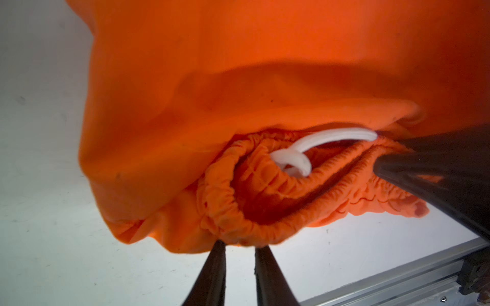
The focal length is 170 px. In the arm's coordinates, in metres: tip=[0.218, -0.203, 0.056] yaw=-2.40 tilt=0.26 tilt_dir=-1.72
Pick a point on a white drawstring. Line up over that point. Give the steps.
White drawstring: pixel (366, 134)
Spot straight below the gripper: (231, 201)
Offset right in the picture ≈ 0.079 m
Offset up in the picture ≈ 0.054 m
Picture right, in the arm's axes = (cos(yaw), sin(yaw)) = (cos(-2.40), sin(-2.40)) = (-0.737, -0.675)
Picture up, in the arm's axes = (-sin(yaw), cos(yaw)) = (0.675, -0.737)
Move = offset right × picture right + offset up × picture up = 0.079 × (-0.737, -0.675) + 0.054 × (0.675, -0.737) = (-0.022, -0.093) m
Target = tip + move = (0.218, -0.203) + (-0.022, -0.093) = (0.196, -0.296) m
Distance to move = √((-0.022)² + (-0.093)²) = 0.096 m
Lined up before moving (within 0.02 m)? 0.096 ≥ 0.02, so no
